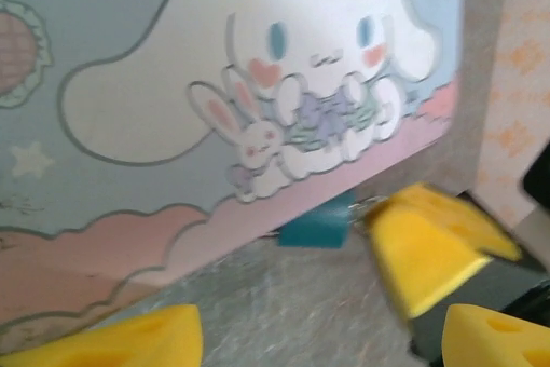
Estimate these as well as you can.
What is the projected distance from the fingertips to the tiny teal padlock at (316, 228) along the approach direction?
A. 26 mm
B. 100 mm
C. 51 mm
C
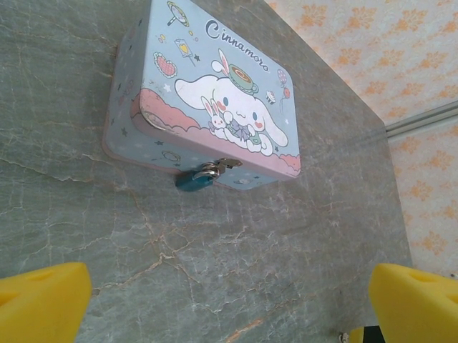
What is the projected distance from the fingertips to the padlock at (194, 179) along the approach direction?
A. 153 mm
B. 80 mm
A
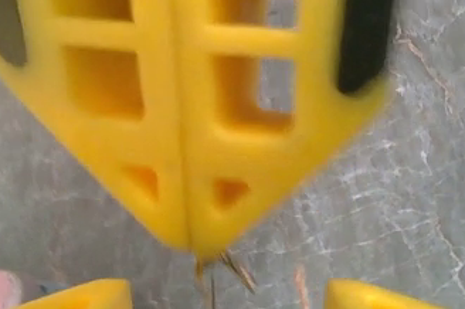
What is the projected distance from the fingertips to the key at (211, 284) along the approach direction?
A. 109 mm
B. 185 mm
B
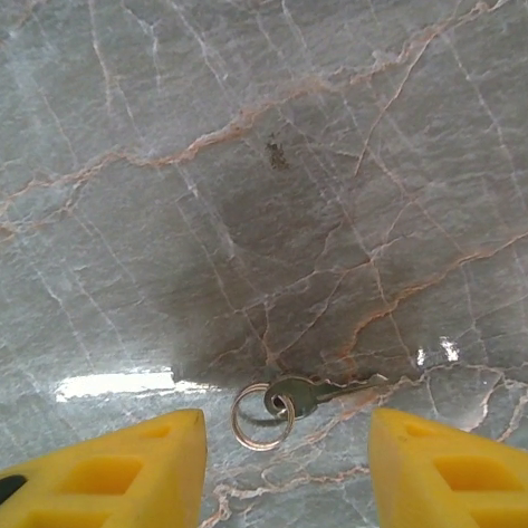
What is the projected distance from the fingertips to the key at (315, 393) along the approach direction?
15 mm
